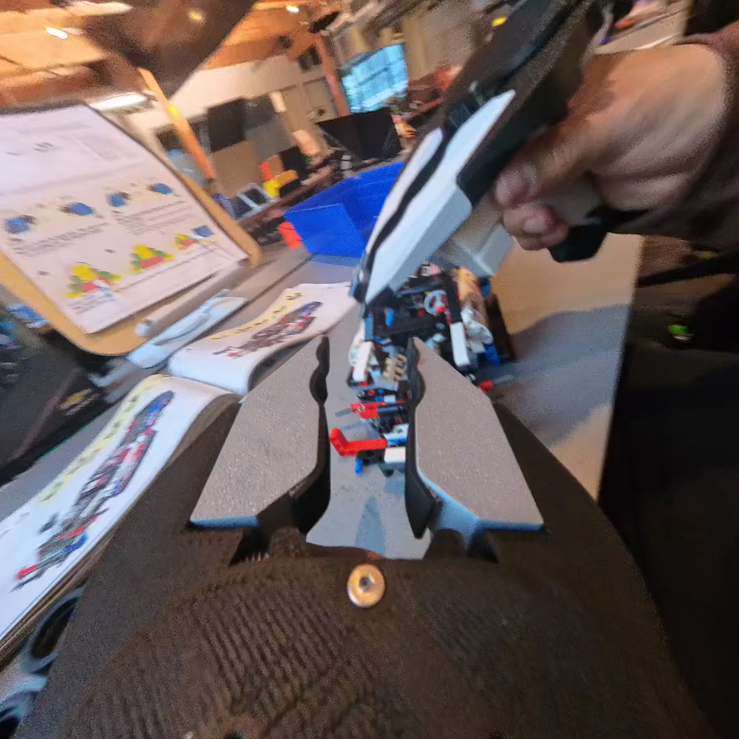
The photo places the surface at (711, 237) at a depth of 19 cm.
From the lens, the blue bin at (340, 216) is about 53 cm away.
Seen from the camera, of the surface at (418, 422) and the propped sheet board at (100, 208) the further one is the propped sheet board at (100, 208).
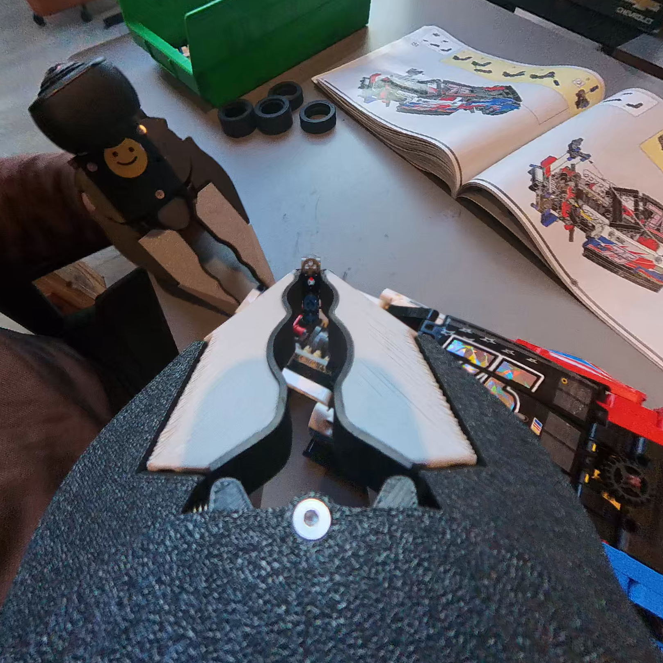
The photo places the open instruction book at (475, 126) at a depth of 30 cm.
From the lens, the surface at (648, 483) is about 15 cm away.
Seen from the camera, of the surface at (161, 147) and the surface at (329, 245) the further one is the surface at (329, 245).
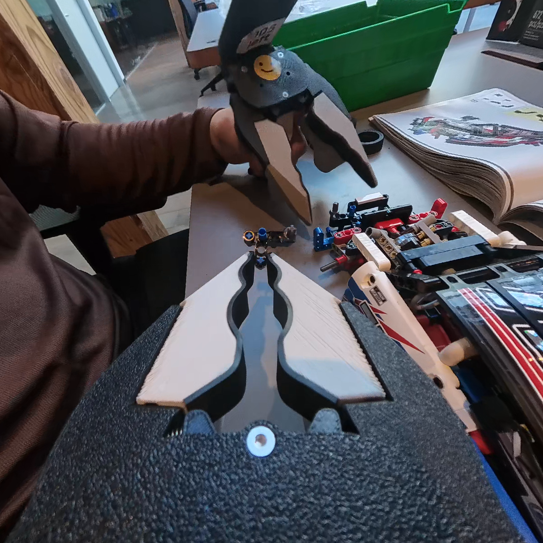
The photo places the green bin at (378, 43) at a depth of 37 cm.
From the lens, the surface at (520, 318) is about 11 cm away.
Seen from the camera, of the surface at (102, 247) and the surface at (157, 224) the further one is the surface at (157, 224).
